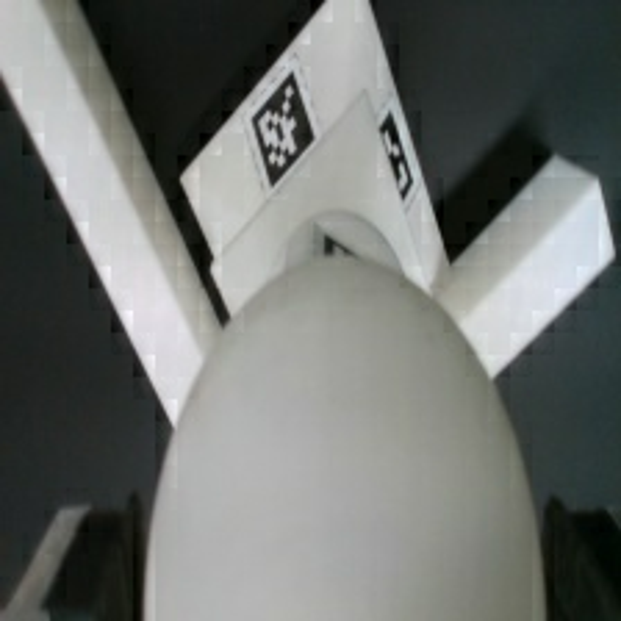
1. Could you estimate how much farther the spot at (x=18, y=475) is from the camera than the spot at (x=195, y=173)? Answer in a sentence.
The depth of the spot at (x=18, y=475) minus the depth of the spot at (x=195, y=173) comes out to 0.032 m.
